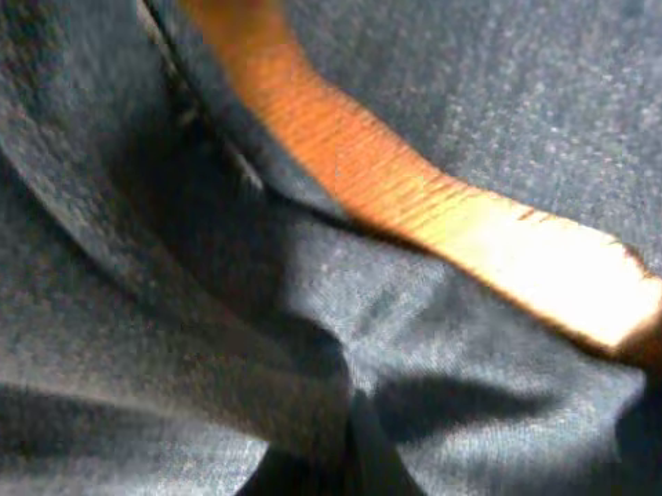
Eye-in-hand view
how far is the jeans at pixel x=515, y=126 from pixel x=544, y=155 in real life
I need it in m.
0.010 meters
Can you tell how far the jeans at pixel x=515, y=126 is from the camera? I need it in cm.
9.6 centimeters
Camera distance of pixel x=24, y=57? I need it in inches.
3.6 inches
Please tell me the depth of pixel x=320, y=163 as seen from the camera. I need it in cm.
10.5 centimeters
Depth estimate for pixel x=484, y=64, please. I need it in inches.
3.6 inches
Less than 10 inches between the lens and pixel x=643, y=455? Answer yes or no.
Yes
